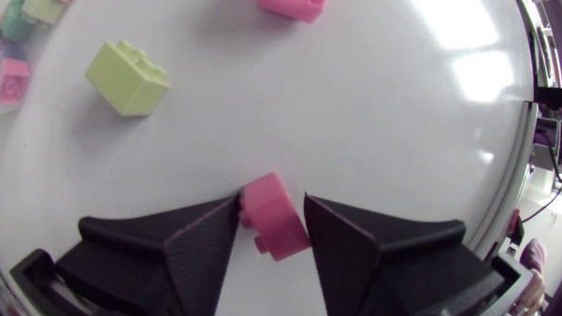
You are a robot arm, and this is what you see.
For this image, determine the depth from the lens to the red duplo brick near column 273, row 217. 3.7 inches.
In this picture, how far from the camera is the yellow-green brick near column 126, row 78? 2.5 inches.
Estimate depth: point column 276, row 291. 5.3 inches.
